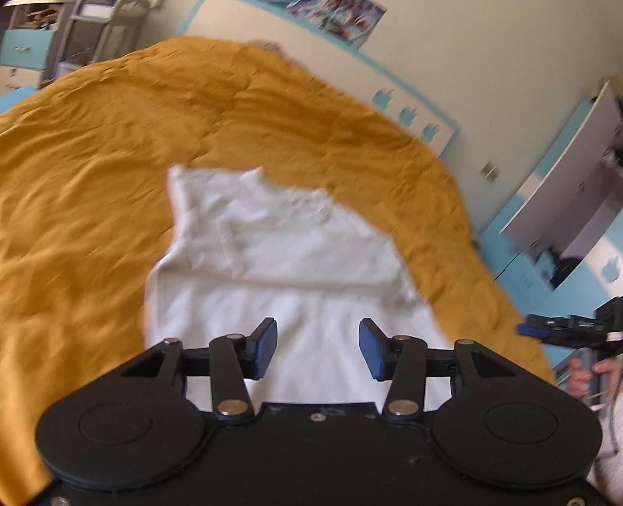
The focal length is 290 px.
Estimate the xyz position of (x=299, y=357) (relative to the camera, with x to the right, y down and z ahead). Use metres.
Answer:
(-0.023, 0.112, 0.306)

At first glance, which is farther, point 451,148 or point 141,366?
point 451,148

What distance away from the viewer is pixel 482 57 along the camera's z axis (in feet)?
3.81

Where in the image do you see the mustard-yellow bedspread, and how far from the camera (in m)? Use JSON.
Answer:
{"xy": [78, 194], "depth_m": 0.255}

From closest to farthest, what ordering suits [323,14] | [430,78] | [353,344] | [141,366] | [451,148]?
[141,366]
[353,344]
[323,14]
[430,78]
[451,148]

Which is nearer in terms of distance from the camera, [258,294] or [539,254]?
[258,294]

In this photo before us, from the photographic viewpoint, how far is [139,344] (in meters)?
0.21

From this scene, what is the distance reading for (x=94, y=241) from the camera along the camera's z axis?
24.0 cm

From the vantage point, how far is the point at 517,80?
48.91 inches

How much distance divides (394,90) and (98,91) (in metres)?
1.29

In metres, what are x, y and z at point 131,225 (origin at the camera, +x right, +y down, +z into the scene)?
(-0.229, -0.036, 0.295)

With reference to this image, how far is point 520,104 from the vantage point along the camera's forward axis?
1.36 meters

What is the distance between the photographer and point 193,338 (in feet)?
0.82

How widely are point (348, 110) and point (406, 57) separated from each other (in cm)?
59.6

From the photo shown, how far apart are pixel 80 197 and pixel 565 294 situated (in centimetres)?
207.2

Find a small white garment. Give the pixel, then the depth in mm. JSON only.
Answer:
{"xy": [288, 253], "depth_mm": 443}

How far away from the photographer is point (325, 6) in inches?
37.85

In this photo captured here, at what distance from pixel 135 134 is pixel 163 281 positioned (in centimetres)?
32.7

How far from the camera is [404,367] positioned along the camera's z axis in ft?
0.26
